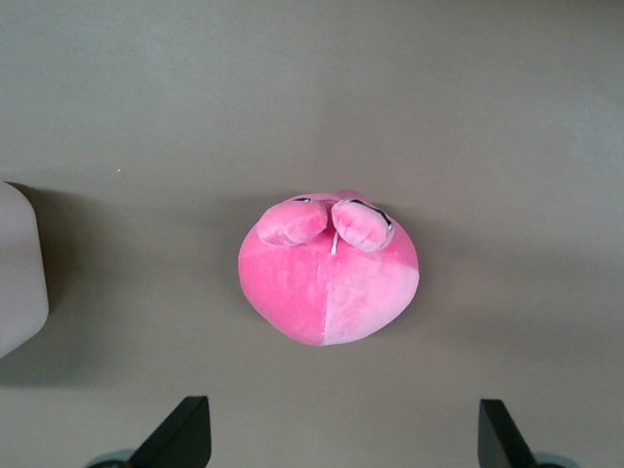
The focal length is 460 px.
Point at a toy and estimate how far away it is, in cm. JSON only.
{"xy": [329, 268], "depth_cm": 41.3}
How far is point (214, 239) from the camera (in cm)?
54.7
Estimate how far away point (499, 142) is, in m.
0.524
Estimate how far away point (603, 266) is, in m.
0.558
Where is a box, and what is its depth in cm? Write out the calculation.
Location: (17, 266)
Opposite edges: (23, 195), (23, 343)
Size in pixels = 343 - 195 = 148 px
Actual size ≈ 16.9 cm
Distance = focal length * actual size / size in pixels = 460 * 16.9 / 148 = 52.5 cm
